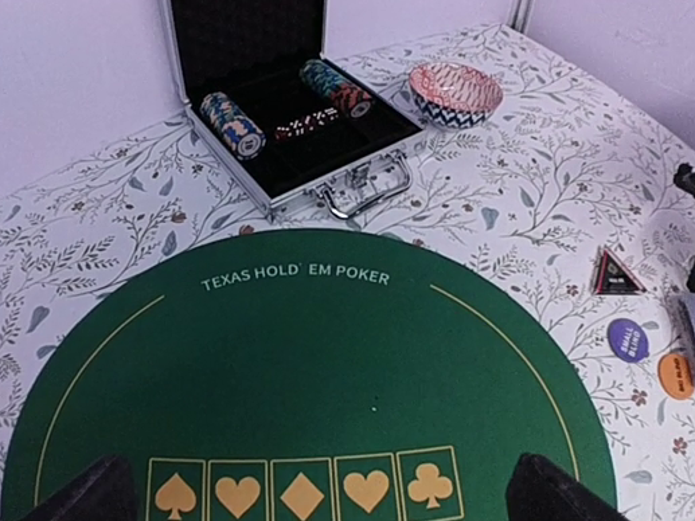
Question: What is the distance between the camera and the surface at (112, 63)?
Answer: 17.1 in

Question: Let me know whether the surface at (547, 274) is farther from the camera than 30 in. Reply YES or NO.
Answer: NO

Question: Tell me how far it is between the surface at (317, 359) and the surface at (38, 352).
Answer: 9.9 in

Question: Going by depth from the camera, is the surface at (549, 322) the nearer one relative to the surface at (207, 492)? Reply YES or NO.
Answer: NO

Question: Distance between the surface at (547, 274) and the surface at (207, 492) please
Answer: 14.0 in

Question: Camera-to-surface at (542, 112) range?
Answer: 23.5 in

